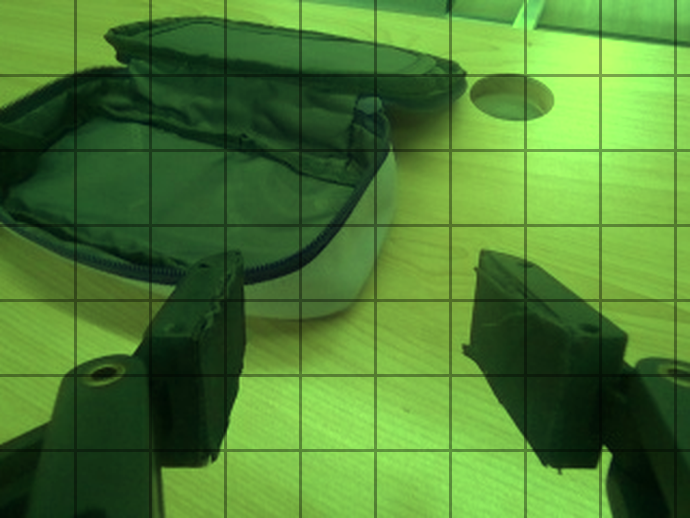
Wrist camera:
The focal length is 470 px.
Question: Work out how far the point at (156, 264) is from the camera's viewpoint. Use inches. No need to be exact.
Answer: Its depth is about 8 inches.

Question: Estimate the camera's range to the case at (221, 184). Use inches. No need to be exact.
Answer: About 10 inches.

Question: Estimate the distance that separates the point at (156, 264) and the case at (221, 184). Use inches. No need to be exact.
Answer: Just about 2 inches.

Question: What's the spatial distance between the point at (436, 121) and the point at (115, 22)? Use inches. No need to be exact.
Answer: ~11 inches

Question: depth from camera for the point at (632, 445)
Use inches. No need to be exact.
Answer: The point at (632, 445) sits about 3 inches away.

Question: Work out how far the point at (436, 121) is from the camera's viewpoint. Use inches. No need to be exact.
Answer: The depth is 11 inches.

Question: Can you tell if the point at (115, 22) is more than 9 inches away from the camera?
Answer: Yes.

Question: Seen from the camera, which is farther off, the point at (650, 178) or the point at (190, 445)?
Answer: My answer is the point at (650, 178).

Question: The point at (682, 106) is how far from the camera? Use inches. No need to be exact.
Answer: The depth is 11 inches.

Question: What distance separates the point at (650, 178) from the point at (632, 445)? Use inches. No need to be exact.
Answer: About 9 inches apart.

